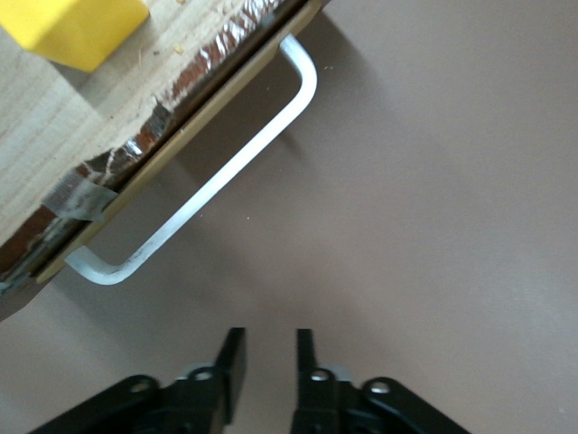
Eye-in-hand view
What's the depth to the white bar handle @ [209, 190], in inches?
I'd say 7.3 in.

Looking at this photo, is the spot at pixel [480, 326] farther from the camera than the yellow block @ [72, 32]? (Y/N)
Y

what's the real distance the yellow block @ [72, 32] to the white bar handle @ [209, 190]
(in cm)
That's roughly 9.4 cm.

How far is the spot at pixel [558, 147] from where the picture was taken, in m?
0.308 m or so.

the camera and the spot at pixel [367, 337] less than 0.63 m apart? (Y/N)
Y

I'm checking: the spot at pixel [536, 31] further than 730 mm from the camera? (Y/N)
N

